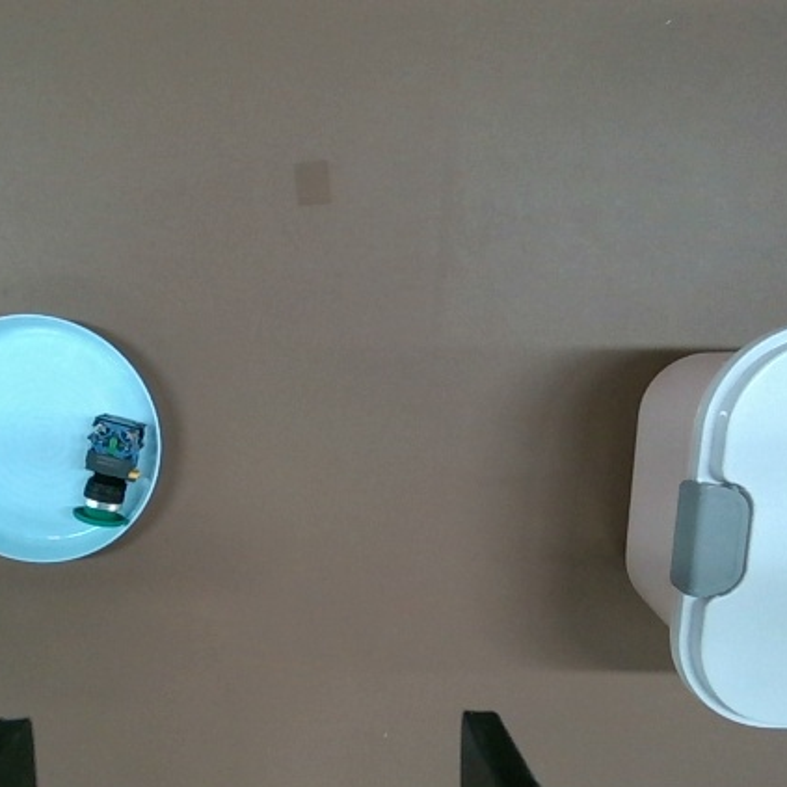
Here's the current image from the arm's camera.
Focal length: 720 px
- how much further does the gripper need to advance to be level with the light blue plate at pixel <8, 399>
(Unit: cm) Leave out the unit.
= 38.1
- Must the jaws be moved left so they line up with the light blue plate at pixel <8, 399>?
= Yes.
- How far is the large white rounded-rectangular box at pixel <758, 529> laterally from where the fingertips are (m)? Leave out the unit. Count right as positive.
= 0.260
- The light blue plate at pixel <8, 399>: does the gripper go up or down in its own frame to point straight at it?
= up
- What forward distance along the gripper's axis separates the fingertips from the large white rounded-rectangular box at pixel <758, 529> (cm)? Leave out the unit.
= 22.7
